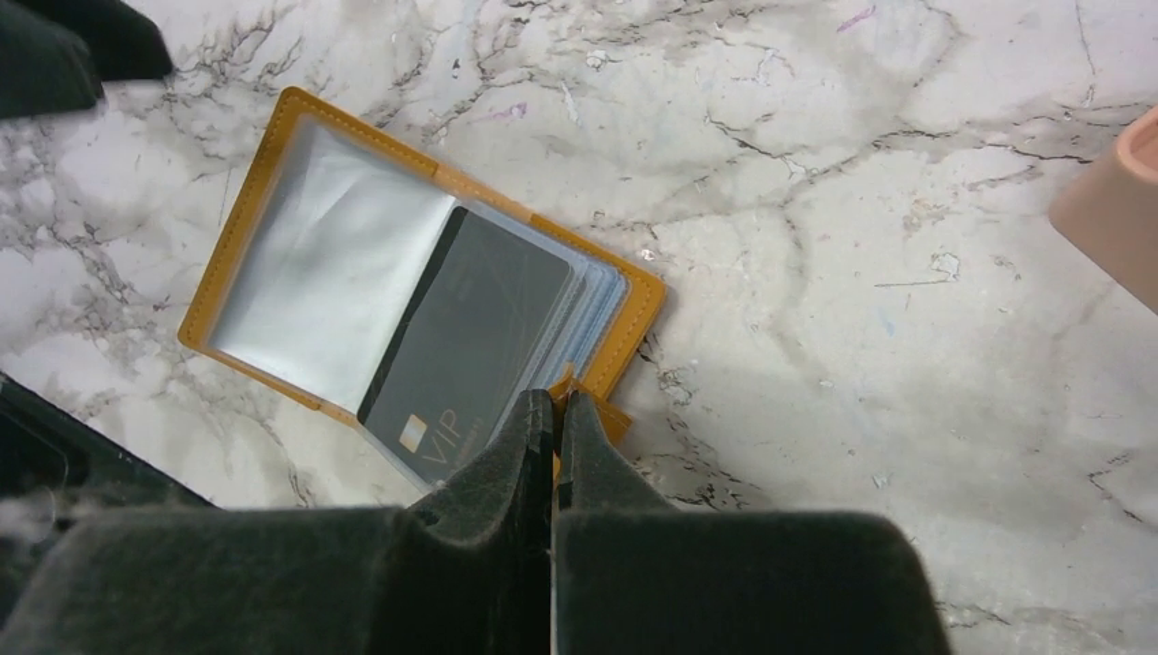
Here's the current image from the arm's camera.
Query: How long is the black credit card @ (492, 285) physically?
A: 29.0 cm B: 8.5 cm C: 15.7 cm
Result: B: 8.5 cm
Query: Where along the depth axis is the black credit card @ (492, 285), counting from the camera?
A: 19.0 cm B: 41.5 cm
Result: A: 19.0 cm
